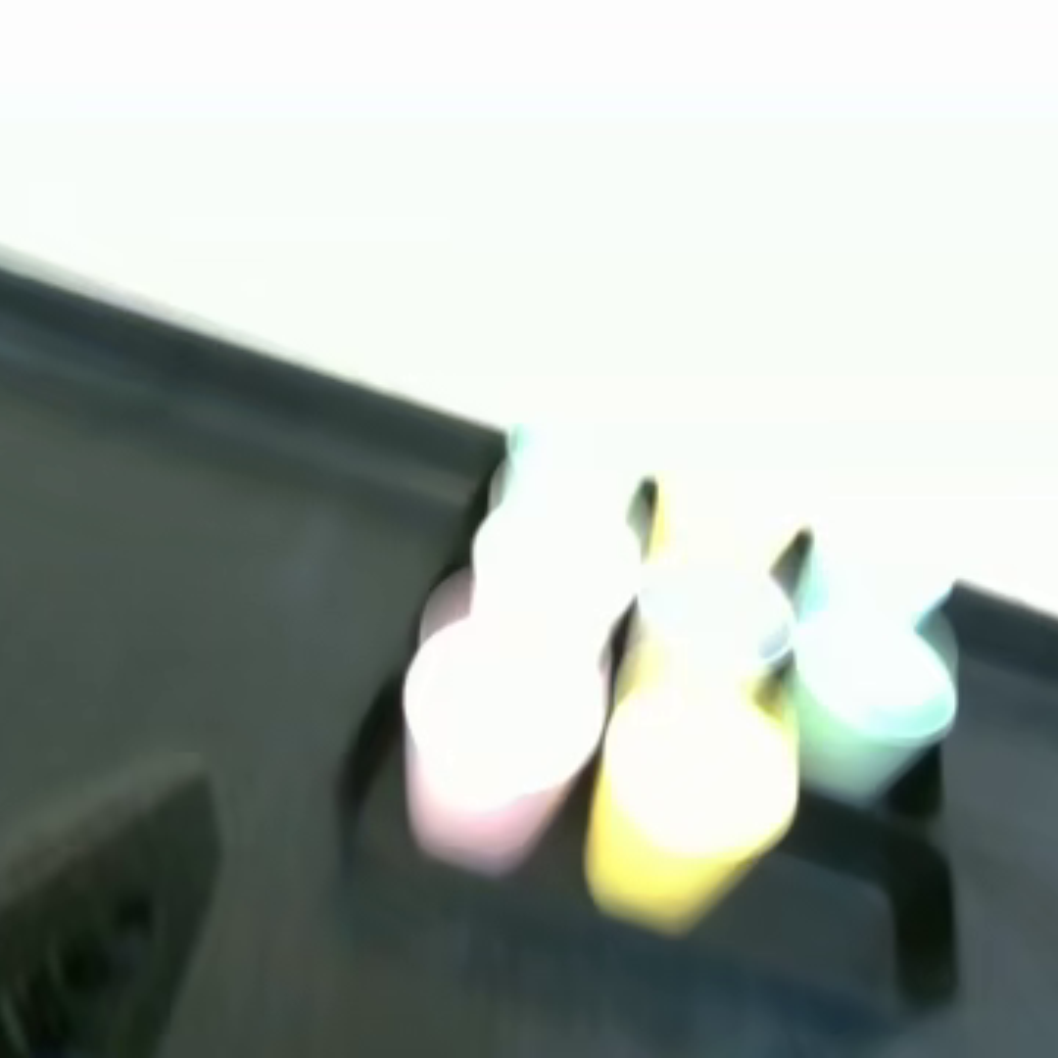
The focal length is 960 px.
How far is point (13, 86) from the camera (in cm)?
49.4
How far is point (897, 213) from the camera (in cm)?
46.1
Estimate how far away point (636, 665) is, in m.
0.447
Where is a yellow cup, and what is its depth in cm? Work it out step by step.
Position in the image: (695, 789)
Edge pixels: (672, 933), (712, 695)
Size in pixels = √((712 − 672)² + (933 − 695)²) = 241 px
True size ≈ 9.5 cm
Depth = focal length × true size / size in pixels = 960 × 9.5 / 241 = 37.8 cm
